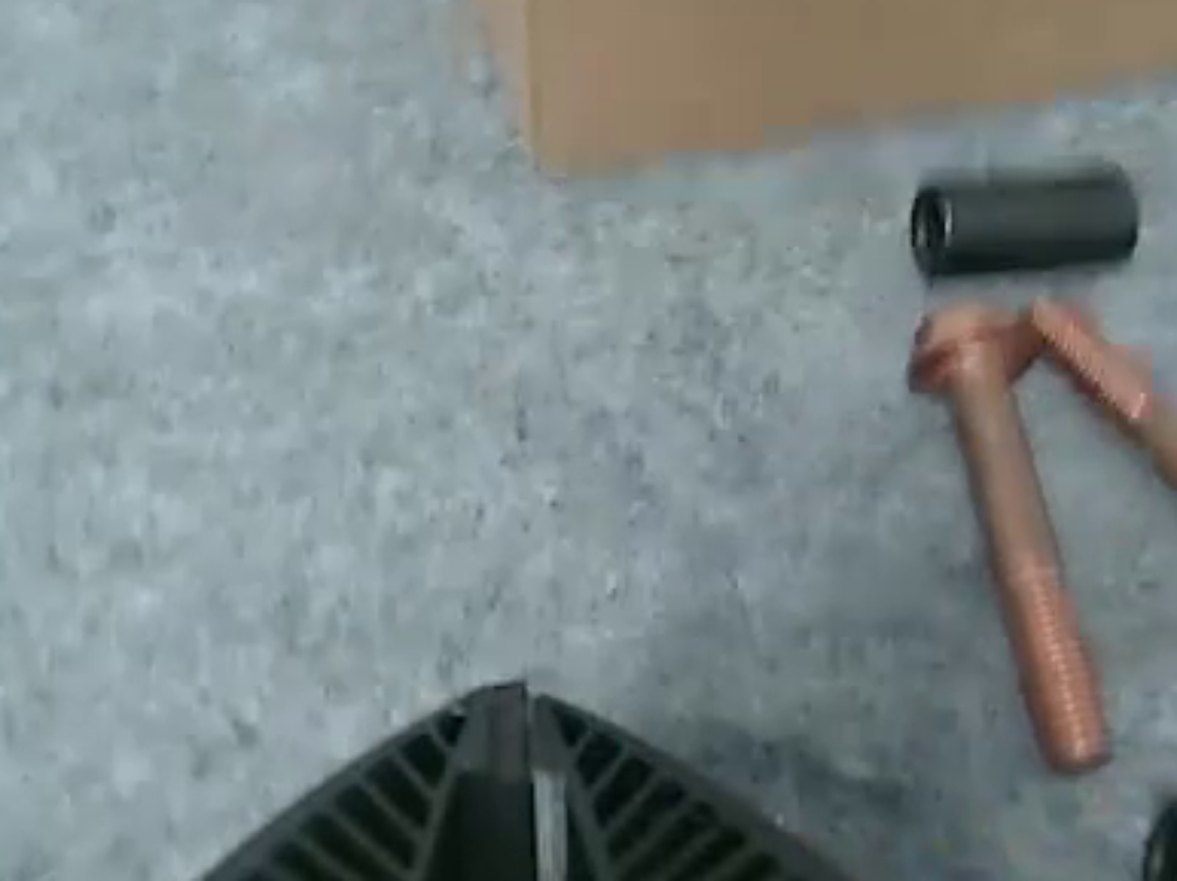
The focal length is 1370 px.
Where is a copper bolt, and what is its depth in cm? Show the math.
Position in the image: (971, 352)
Endpoints: (962, 309), (1047, 765)
Size in pixels = sqrt((1047 - 962)^2 + (765 - 309)^2) = 464 px
Actual size ≈ 7.1 cm
Depth = focal length * actual size / size in pixels = 1370 * 7.1 / 464 = 21.0 cm
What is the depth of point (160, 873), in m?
0.18
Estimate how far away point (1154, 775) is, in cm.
19.4
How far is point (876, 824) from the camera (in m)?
0.19
